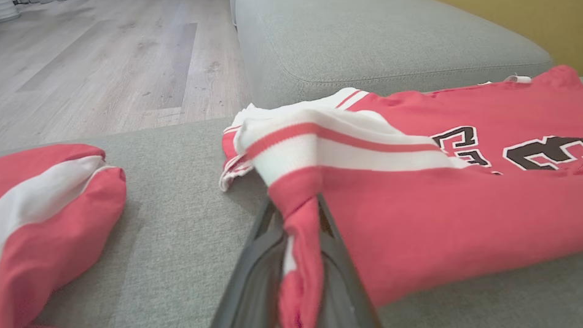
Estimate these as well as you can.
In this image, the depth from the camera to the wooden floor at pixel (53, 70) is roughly five feet.
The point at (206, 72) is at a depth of four feet.
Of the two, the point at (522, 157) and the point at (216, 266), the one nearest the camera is the point at (216, 266).
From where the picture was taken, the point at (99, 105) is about four feet away.
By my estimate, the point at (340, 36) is two feet from the camera.
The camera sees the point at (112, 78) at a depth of four feet.
